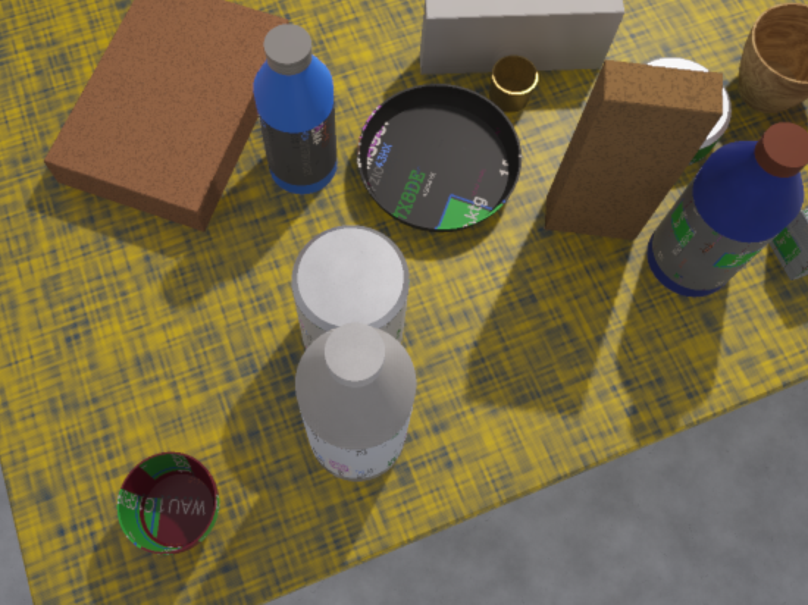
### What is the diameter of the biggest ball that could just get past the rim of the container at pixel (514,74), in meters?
0.03 meters

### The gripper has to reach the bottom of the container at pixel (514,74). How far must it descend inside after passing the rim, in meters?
0.03 meters

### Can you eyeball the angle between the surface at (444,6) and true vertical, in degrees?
90°

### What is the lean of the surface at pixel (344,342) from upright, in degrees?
90°

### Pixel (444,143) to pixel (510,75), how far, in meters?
0.08 meters

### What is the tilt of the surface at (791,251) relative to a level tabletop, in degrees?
90°

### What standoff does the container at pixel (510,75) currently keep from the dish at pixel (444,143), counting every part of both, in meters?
0.01 meters

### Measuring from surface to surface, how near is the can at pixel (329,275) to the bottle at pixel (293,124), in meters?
0.08 meters

